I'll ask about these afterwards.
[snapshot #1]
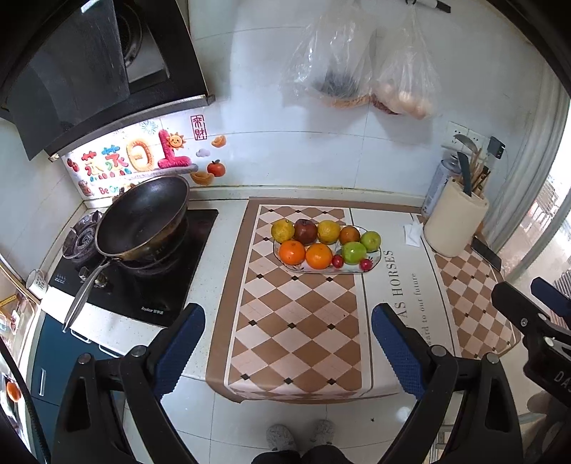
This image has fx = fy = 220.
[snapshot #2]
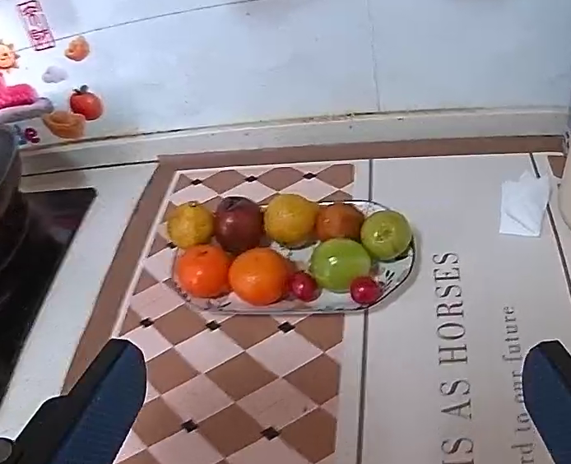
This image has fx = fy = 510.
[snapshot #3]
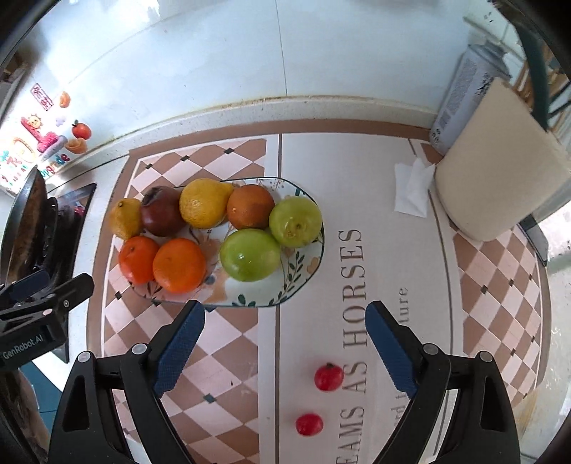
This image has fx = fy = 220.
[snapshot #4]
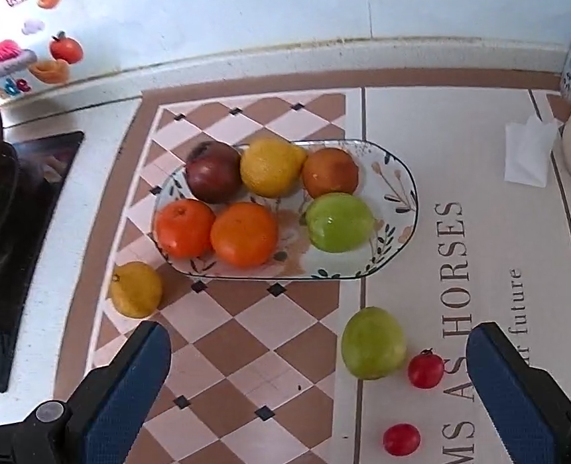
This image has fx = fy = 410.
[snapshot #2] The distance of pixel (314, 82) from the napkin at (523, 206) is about 32.0 cm.
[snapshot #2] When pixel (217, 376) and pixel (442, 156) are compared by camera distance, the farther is pixel (442, 156).
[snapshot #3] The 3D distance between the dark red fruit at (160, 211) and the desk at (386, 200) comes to 28.9 cm.
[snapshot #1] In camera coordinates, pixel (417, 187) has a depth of 64.4 cm.
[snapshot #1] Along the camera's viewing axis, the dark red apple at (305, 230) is 53.3 cm out.
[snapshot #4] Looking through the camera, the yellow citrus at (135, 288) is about 37.6 cm away.
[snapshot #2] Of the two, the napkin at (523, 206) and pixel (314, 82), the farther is pixel (314, 82).
